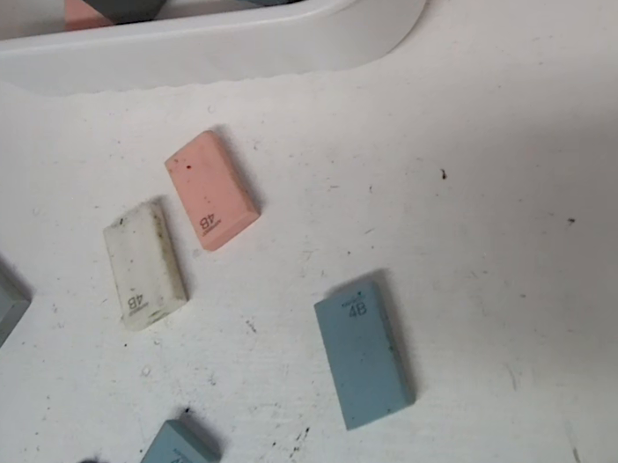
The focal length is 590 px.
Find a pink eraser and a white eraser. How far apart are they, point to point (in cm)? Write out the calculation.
Pink eraser: pixel (211, 190), depth ≈ 25.3 cm
White eraser: pixel (141, 245), depth ≈ 25.4 cm
Gap in the image plane ≈ 3.7 cm
Depth gap = 25.4 - 25.3 = 0.1 cm
Distance = sqrt(gap in the image plane^2 + depth gap^2) = sqrt(3.7^2 + 0.1^2) = 3.7 cm
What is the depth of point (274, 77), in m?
0.273
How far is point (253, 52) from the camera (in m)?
0.233
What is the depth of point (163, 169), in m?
0.275
